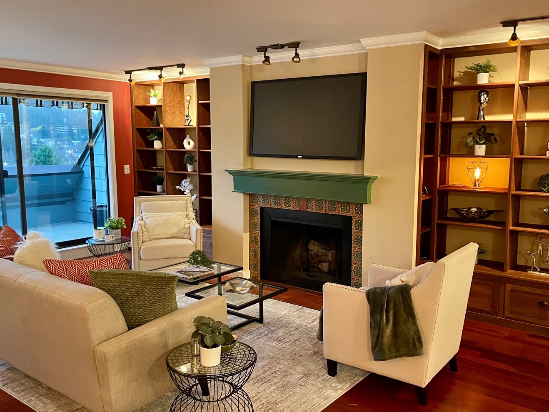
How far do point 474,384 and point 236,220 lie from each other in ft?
10.8

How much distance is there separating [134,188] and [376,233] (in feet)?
13.2

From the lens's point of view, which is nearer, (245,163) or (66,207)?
(245,163)

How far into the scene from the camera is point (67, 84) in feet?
21.2

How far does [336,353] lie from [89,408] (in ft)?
5.12

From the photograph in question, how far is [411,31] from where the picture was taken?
4126 millimetres

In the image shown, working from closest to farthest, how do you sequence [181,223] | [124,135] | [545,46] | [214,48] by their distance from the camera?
1. [545,46]
2. [214,48]
3. [181,223]
4. [124,135]

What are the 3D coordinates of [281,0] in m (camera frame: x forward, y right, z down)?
(3.18, 0.05, -1.35)

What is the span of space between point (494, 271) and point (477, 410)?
1.71 m

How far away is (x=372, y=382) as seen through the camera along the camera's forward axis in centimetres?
331

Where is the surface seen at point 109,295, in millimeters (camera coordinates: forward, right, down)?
(2661, -900, 491)

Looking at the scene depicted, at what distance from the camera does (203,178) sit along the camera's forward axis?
6558mm

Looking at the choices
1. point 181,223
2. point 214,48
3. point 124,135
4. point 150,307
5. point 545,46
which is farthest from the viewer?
point 124,135

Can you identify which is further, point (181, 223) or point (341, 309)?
point (181, 223)

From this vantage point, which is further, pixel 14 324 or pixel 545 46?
pixel 545 46

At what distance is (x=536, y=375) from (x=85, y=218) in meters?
5.98

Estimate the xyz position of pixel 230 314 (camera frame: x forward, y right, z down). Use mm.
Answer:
(4563, -413, 1022)

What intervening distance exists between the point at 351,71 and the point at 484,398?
10.5 feet

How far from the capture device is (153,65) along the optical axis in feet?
19.9

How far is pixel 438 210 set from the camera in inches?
190

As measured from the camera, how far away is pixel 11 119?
19.9 feet

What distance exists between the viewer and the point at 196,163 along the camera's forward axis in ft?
22.1

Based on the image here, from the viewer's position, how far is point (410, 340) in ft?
9.39
